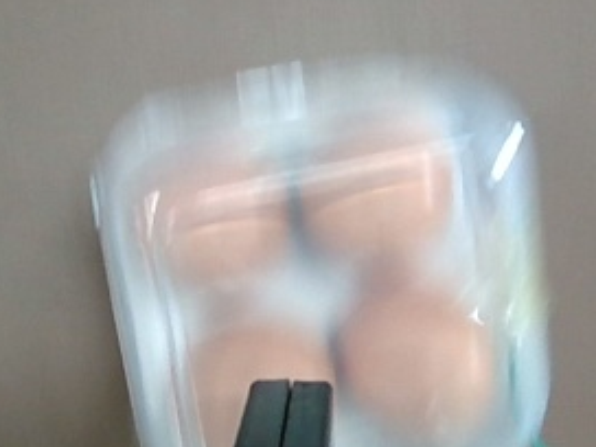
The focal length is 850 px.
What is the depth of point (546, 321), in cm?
27.6
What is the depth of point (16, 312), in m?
0.238
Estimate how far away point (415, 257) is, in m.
0.245
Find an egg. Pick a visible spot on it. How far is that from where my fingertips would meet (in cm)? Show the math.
Where the fingertips would meet: at (291, 431), depth ≈ 16.4 cm
Egg: at (417, 358), depth ≈ 22.6 cm
Ahead = object depth − fingertip depth = 22.6 − 16.4 = 6.2 cm
Right of the fingertips ≈ 3.0 cm
Down from the fingertips ≈ 0.4 cm
Straight-line distance = √(ahead² + right² + down²) = √(6.2² + 3.0² + 0.4²) = 6.9 cm
